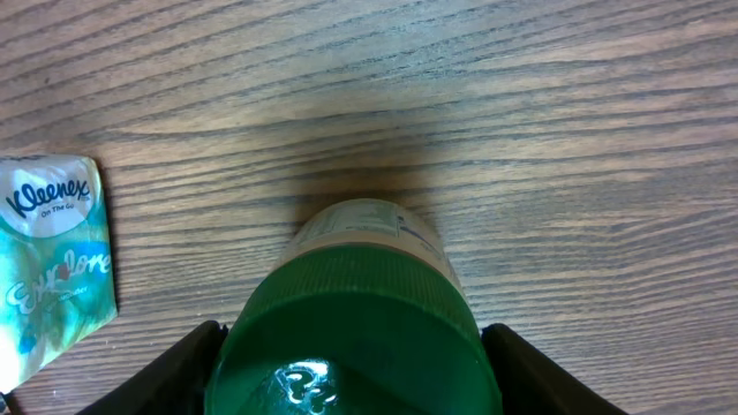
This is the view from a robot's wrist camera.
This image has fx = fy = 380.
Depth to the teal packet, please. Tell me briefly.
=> Around 13.7 centimetres.
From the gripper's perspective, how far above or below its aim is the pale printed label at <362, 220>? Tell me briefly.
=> 1.9 centimetres up.
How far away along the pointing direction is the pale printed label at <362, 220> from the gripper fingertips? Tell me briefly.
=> 3.1 centimetres or so.
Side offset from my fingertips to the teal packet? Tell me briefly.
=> 11.4 centimetres to the left, more or less.
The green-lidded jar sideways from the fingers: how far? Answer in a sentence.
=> My estimate is 0.2 centimetres to the left.
